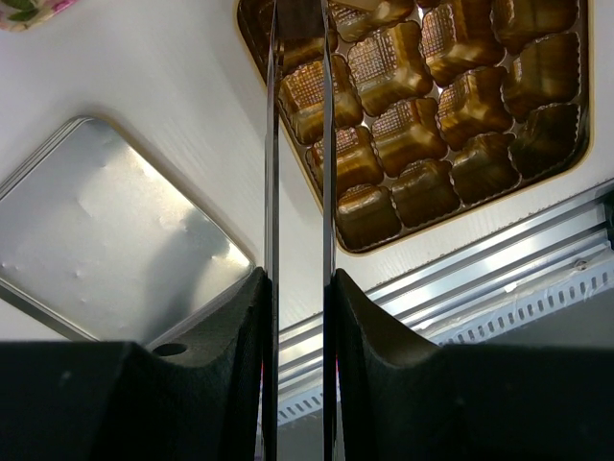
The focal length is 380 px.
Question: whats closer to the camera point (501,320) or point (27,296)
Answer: Point (27,296).

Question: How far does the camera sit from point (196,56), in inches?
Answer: 9.7 inches.

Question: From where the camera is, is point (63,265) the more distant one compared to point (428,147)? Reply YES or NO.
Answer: YES.

